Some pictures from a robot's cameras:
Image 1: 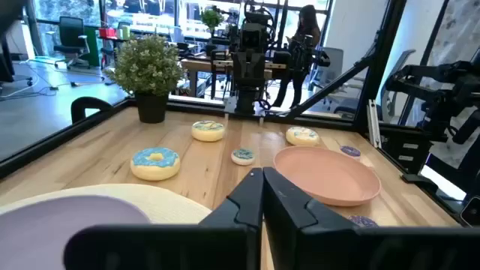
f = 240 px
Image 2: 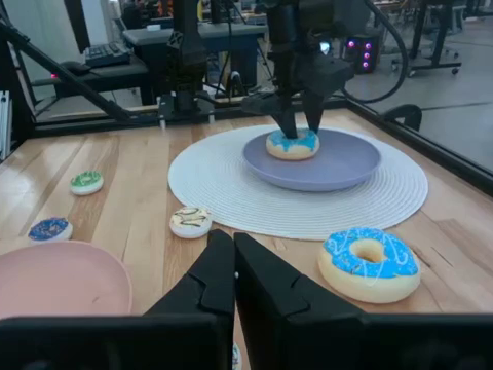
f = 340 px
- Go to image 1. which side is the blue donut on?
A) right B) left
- B
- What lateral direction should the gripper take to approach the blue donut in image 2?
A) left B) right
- B
